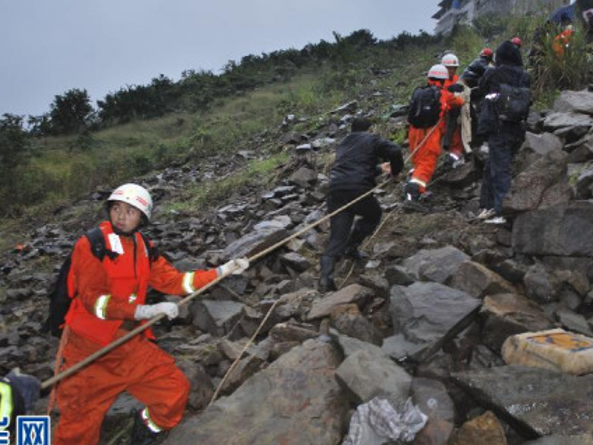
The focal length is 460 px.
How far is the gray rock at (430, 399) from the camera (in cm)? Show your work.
Edge pixels: (432, 378), (432, 418)
Real span ≈ 23.5 cm
Span in the image = 418 - 378 = 40 px
Distance from the camera = focal length * real span / span in the image = 460 * 23.5 / 40 = 270.2 cm
